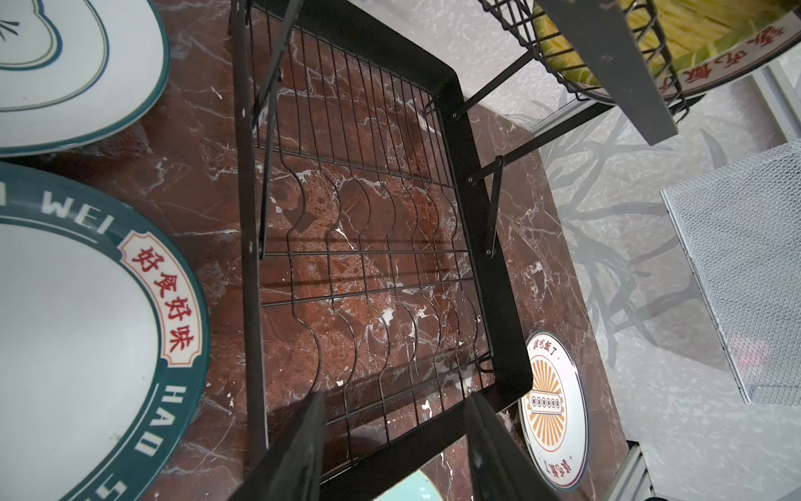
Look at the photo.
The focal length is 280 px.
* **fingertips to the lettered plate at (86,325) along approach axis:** 2.6 inches
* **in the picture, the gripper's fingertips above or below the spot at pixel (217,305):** Below
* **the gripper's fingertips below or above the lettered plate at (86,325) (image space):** Below
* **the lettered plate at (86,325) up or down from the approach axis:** Down
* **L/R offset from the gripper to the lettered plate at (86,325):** Left: 7.2 inches
